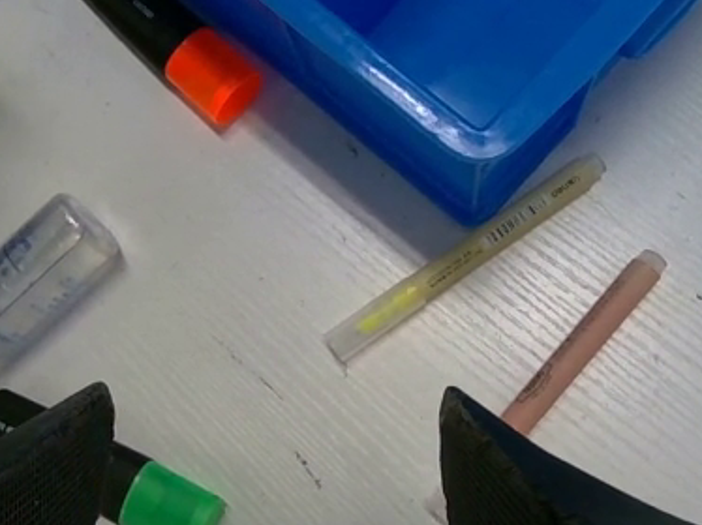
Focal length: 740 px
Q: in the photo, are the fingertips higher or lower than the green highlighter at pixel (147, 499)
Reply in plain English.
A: In the photo, the fingertips appear higher than the green highlighter at pixel (147, 499).
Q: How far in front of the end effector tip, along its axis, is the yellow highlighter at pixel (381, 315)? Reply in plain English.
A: 9.2 centimetres in the pointing direction.
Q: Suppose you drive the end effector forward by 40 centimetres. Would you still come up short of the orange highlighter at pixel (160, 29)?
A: no
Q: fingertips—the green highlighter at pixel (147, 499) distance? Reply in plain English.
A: 13.9 centimetres, roughly.
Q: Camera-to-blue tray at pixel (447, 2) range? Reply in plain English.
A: 28.5 centimetres, roughly.
